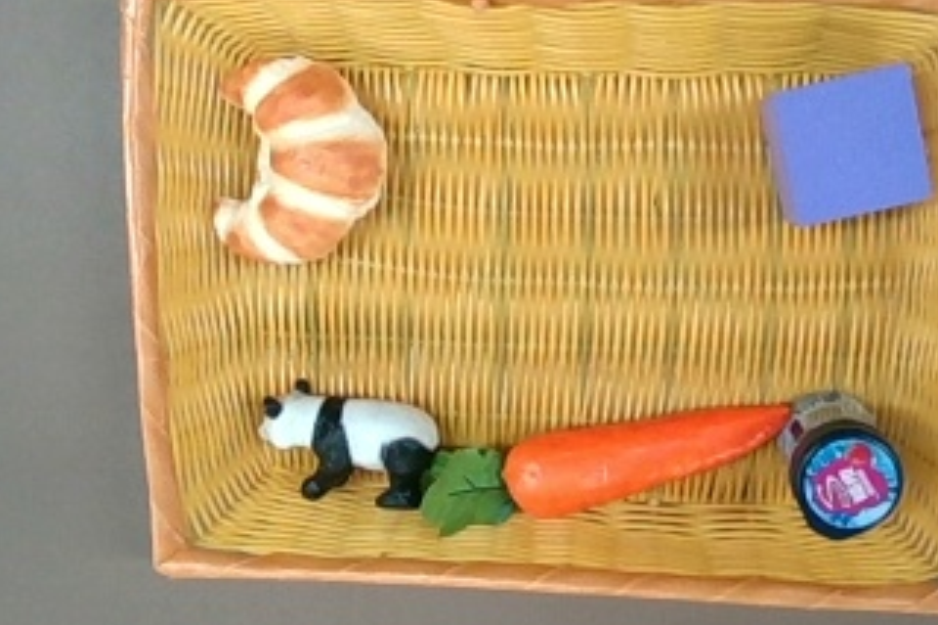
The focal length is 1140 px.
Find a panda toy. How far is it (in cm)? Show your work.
Location: (356, 432)
Edge pixels: (258, 429), (427, 466)
Apparent size = √((427 - 258)² + (466 - 429)²) = 173 px
Physical size ≈ 8.8 cm
Depth = focal length × physical size / apparent size = 1140 × 8.8 / 173 = 58.0 cm
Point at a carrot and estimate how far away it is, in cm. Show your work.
Location: (567, 470)
Edge pixels: (509, 483), (782, 429)
Apparent size = √((782 - 509)² + (483 - 429)²) = 278 px
Physical size ≈ 13.6 cm
Depth = focal length × physical size / apparent size = 1140 × 13.6 / 278 = 55.8 cm
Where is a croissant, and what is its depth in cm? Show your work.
Location: (323, 145)
Edge pixels: (297, 263), (306, 61)
Apparent size = √((306 - 297)² + (263 - 61)²) = 202 px
Physical size ≈ 9.5 cm
Depth = focal length × physical size / apparent size = 1140 × 9.5 / 202 = 53.6 cm
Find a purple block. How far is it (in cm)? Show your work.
Location: (845, 139)
Edge pixels: (771, 163), (920, 130)
Apparent size = √((920 - 771)² + (163 - 130)²) = 153 px
Physical size ≈ 6.6 cm
Depth = focal length × physical size / apparent size = 1140 × 6.6 / 153 = 49.2 cm
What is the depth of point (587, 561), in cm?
54.1
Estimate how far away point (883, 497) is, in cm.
48.9
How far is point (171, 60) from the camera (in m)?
0.529
